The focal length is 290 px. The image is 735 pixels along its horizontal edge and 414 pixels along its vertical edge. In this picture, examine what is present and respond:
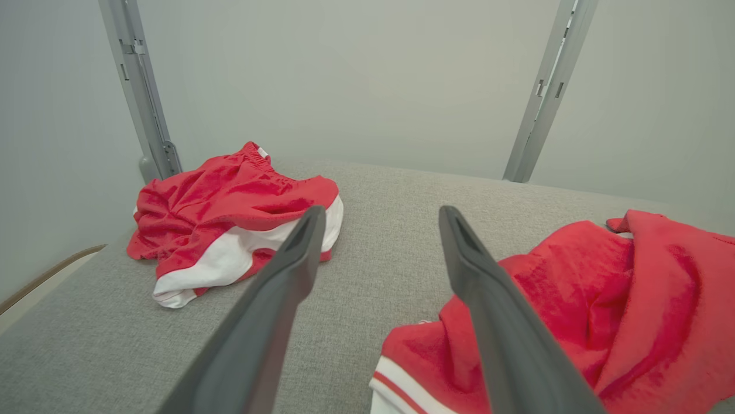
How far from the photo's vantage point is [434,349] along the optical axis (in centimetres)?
17.5

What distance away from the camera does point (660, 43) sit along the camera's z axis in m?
0.564

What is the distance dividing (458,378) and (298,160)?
0.407 m

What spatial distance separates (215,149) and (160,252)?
653 mm

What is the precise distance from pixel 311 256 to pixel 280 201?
185mm

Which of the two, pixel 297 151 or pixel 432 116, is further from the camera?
pixel 297 151

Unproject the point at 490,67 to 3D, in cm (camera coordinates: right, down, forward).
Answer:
(28.0, -31.7, 63.3)

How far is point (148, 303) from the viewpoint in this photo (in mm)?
230

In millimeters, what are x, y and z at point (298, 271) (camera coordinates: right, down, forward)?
(-19, 18, 79)

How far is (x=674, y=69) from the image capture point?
0.585 metres

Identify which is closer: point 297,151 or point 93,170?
point 93,170

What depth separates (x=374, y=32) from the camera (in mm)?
623

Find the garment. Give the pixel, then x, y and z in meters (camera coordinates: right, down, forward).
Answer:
(580, 301), at (0.149, 0.066, 0.196)

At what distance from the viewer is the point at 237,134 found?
30.94 inches

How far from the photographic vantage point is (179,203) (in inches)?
11.58

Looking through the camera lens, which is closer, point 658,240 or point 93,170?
point 658,240

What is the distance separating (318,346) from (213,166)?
0.833 feet

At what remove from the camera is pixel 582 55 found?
0.600 meters
